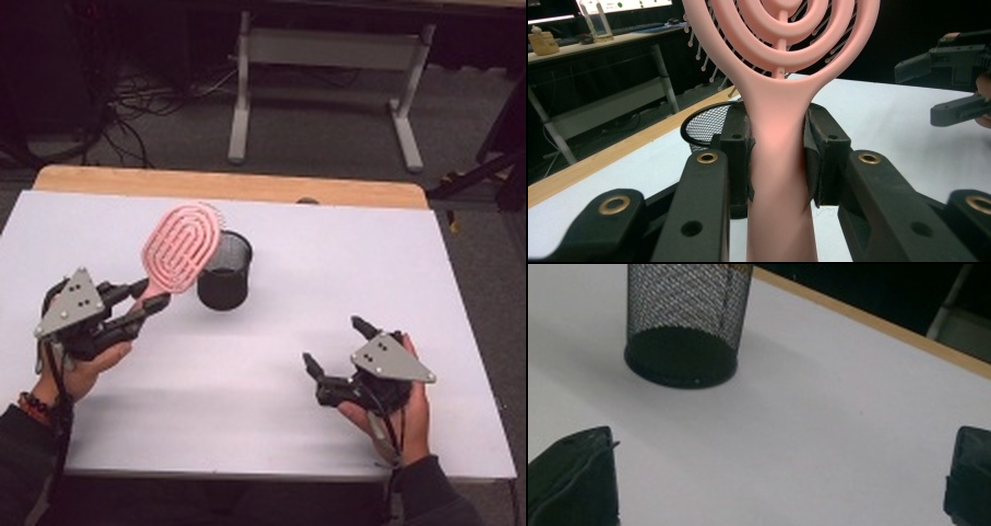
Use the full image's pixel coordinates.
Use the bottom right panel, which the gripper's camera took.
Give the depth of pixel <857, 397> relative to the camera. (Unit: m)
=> 0.307 m
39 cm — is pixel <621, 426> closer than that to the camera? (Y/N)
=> Y
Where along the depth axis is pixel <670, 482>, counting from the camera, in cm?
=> 20.1 cm
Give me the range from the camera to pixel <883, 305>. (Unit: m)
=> 1.765 m
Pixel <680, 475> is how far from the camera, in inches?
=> 8.1 in
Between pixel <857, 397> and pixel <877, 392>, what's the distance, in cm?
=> 2.4 cm
